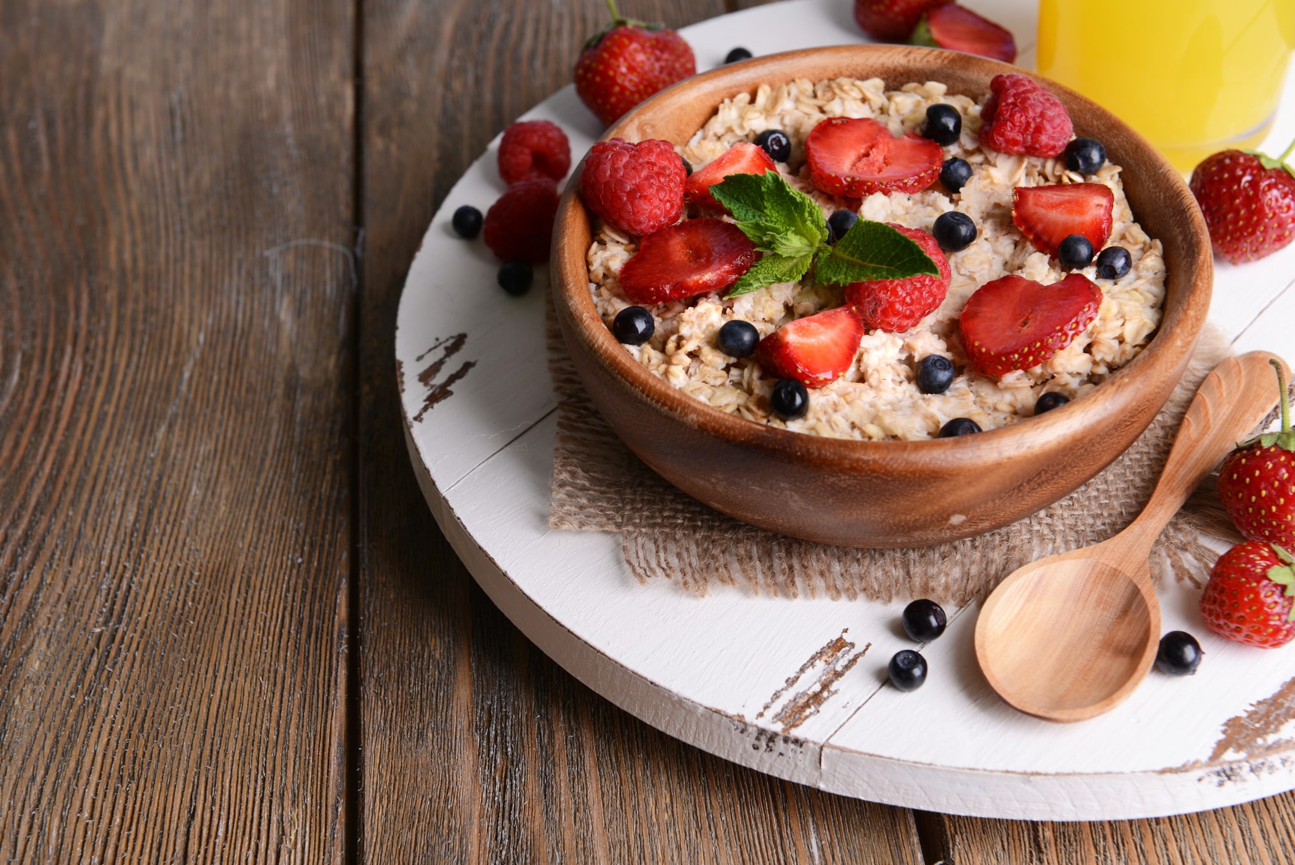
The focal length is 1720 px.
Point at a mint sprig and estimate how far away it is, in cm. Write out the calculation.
Pixel: (807, 238)
Edge pixels: (711, 194), (936, 275)
Size in pixels = √((936 − 711)² + (275 − 194)²) = 239 px
True size ≈ 5.9 cm
Distance = focal length × true size ÷ size in pixels = 1720 × 5.9 ÷ 239 = 42.5 cm
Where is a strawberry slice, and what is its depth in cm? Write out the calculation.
Pixel: (1024, 321)
Edge pixels: (962, 343), (1101, 293)
Size in pixels = √((1101 − 962)² + (343 − 293)²) = 148 px
True size ≈ 3.5 cm
Distance = focal length × true size ÷ size in pixels = 1720 × 3.5 ÷ 148 = 40.7 cm
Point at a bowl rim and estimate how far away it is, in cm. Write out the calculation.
Pixel: (835, 448)
Edge pixels: (550, 267), (1208, 303)
Size in pixels = √((1208 − 550)² + (303 − 267)²) = 659 px
True size ≈ 15.3 cm
Distance = focal length × true size ÷ size in pixels = 1720 × 15.3 ÷ 659 = 39.9 cm
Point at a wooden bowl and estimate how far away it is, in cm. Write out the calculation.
Pixel: (882, 470)
Edge pixels: (576, 367), (1198, 330)
Size in pixels = √((1198 − 576)² + (367 − 330)²) = 623 px
True size ≈ 14.5 cm
Distance = focal length × true size ÷ size in pixels = 1720 × 14.5 ÷ 623 = 40.0 cm
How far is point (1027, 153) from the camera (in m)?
0.45
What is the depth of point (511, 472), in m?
0.45
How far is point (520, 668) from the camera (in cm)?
45.8
